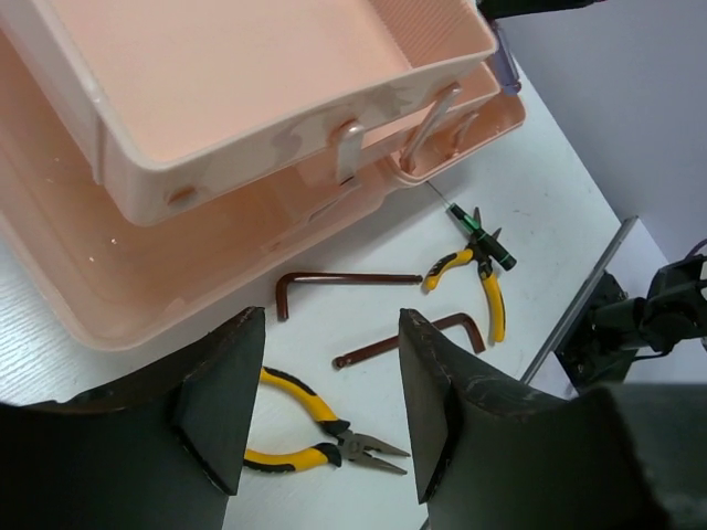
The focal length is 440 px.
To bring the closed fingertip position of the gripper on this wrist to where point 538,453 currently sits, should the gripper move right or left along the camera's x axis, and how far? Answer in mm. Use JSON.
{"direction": "right", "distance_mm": 26}

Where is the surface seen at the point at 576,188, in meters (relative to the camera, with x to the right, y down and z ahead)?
(0.359, -0.126, 0.669)

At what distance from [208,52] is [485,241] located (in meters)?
0.39

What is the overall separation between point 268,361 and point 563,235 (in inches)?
18.63

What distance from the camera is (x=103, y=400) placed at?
0.07 metres

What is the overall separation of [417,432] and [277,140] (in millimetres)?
95

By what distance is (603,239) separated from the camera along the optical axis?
666 mm

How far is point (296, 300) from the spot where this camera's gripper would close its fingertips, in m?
0.22

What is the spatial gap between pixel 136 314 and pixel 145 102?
7.69 inches

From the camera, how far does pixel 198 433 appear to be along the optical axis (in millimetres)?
84

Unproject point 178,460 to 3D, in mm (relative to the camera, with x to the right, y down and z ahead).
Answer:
(-29, 33, 75)

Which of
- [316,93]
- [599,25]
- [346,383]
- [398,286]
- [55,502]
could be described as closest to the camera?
[55,502]

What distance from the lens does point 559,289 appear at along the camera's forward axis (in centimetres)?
57.0

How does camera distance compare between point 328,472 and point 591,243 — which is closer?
point 328,472

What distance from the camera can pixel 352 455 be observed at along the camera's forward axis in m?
0.35

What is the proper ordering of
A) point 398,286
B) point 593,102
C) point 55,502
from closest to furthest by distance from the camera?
point 55,502
point 398,286
point 593,102

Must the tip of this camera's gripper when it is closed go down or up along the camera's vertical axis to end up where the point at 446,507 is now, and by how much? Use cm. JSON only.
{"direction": "down", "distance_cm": 2.8}

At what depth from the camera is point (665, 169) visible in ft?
2.25

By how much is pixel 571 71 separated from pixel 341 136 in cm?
70.3

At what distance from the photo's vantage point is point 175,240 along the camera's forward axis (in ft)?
1.09

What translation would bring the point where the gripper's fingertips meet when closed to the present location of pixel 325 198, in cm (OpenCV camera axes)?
(-0.6, -5.8, 10.5)

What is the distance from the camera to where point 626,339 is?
52.9 cm

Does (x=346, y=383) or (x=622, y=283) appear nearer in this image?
(x=346, y=383)

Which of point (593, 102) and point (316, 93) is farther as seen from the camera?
point (593, 102)

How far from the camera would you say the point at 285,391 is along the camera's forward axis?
0.34 metres

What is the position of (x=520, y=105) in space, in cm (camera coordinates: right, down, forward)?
(17.6, -16.4, 43.2)

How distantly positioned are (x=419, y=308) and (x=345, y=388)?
11.8 cm
